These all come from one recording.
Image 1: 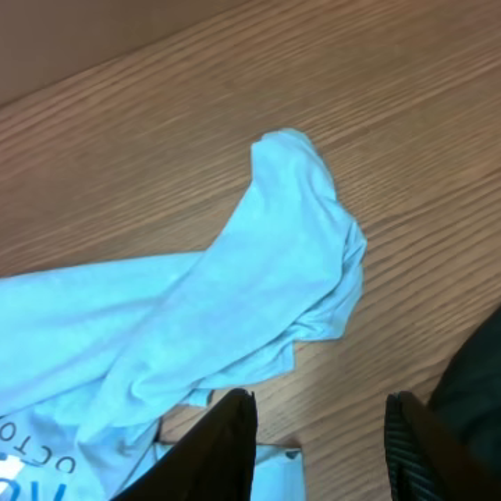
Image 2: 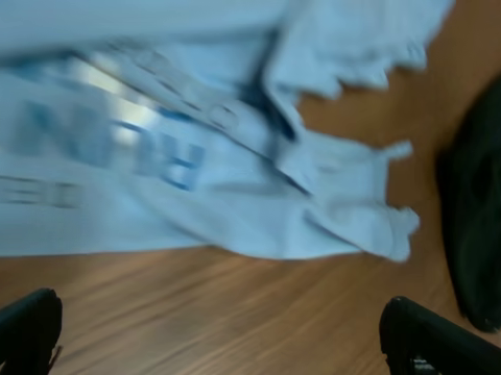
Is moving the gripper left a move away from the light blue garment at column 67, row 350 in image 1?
No.
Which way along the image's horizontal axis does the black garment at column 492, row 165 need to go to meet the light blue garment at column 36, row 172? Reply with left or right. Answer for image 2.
Left.
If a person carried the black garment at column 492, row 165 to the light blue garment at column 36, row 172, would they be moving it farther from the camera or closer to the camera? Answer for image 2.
Closer.
